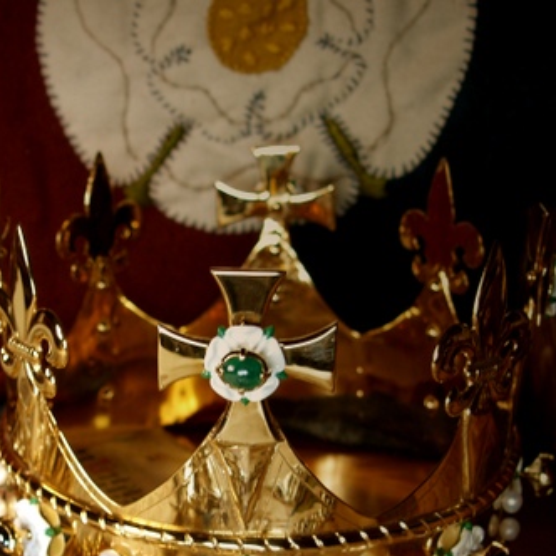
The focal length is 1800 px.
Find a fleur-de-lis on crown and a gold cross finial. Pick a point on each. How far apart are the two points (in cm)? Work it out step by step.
Fleur-de-lis on crown: at (25, 329), depth ≈ 64.5 cm
Gold cross finial: at (247, 345), depth ≈ 60.0 cm
Gap across the image ≈ 8.0 cm
Depth gap = 64.5 - 60.0 = 4.5 cm
Total distance = √(gap across the image² + depth gap²) = √(8.0² + 4.5²) = 9.2 cm
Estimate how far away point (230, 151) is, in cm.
79.2
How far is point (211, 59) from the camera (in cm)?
77.4
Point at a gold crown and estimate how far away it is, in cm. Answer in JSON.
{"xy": [247, 474], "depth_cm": 62.3}
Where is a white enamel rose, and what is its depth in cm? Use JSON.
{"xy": [245, 347], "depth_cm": 60.0}
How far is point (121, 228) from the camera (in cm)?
77.4
